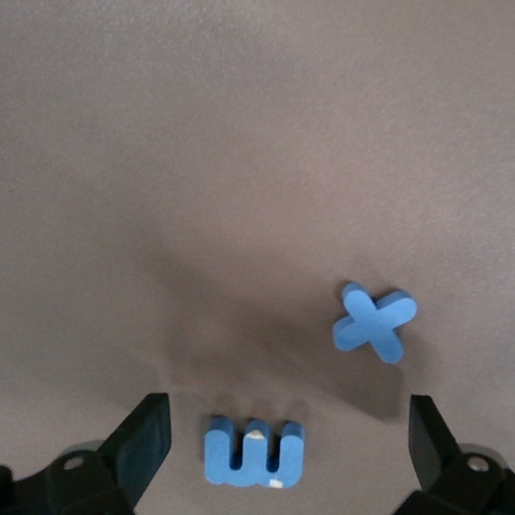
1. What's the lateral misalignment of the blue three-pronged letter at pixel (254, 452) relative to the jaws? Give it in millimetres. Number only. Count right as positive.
-12
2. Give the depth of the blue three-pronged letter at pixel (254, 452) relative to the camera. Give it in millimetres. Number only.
151
